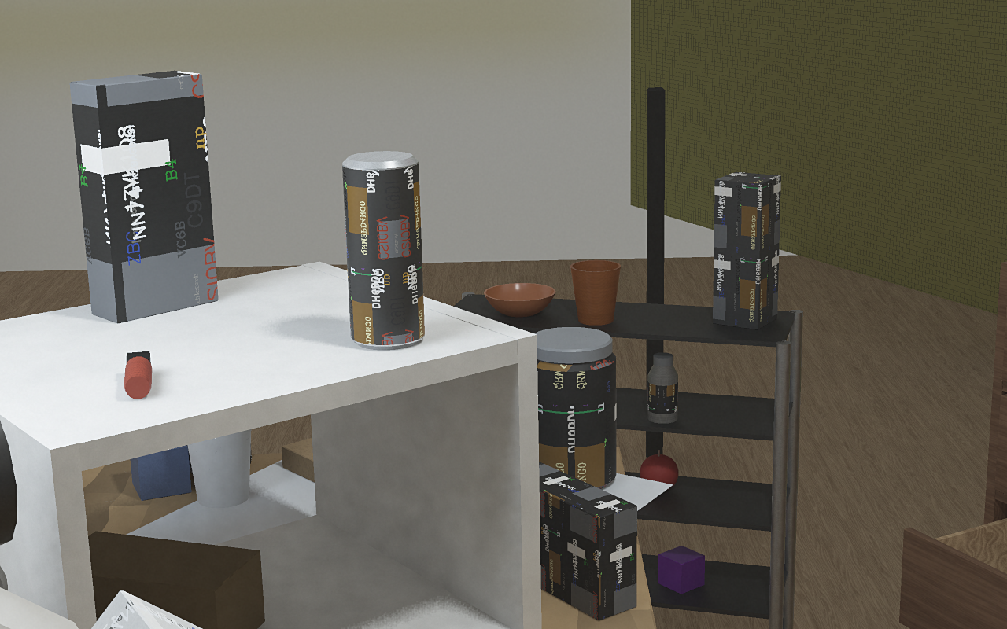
Compared to 0.09 m, is the can at column 384, row 249 wider? Write 1 for yes and 0 for no. 0
The can at column 384, row 249: how long (meters)? 0.14 m
Is the plug at column 138, row 374 or is the jar at column 577, row 403 the farther one from the camera? the jar
